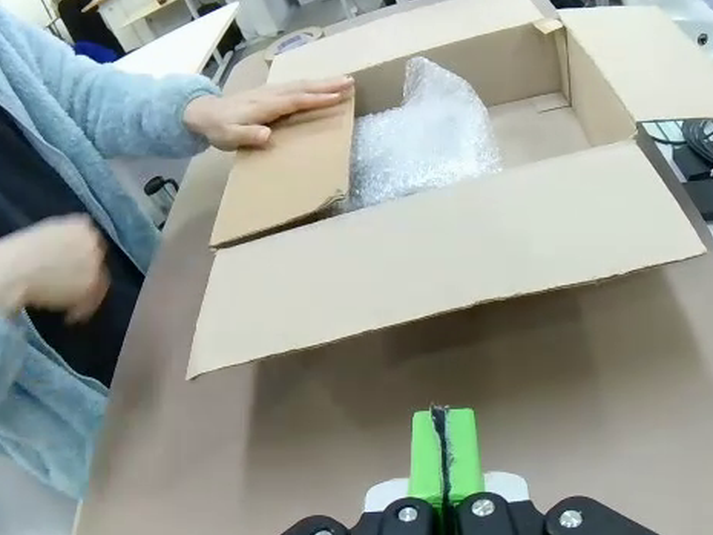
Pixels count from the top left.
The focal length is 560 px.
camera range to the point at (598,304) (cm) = 40.3
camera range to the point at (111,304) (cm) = 63.8
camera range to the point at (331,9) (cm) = 393.0
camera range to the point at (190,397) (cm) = 49.3
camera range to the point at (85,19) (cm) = 413.2
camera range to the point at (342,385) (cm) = 44.3
